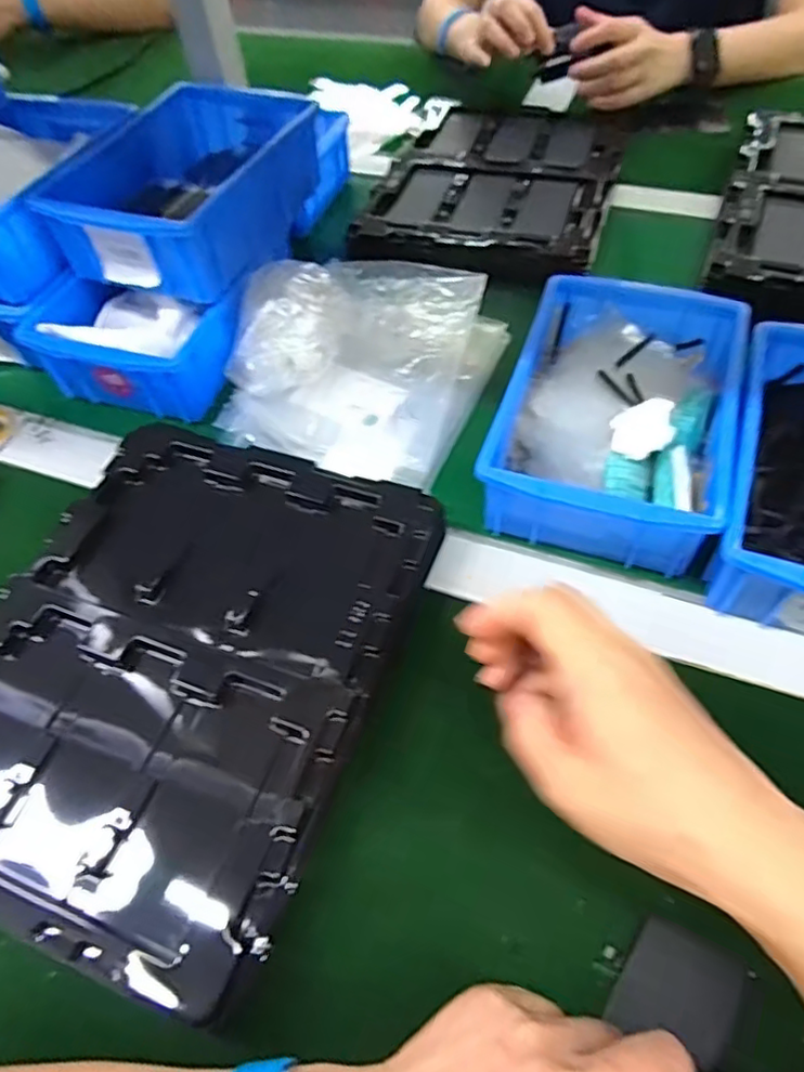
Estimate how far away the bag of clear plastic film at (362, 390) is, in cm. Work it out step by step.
Opposite edges: (240, 310), (494, 368)
Physical size ≈ 19.4 cm
Size in the image = sqrt((494 - 240)^2 + (368 - 310)^2) = 261 px
Focal length ≈ 670 px
Depth = focal length * physical size / size in the image = 670 * 19.4 / 261 = 49.8 cm
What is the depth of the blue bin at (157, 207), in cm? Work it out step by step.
Opposite edges: (31, 196), (308, 196)
Physical size ≈ 21.4 cm
Size in the image = 308 - 31 = 277 px
Depth = focal length * physical size / size in the image = 670 * 21.4 / 277 = 51.8 cm
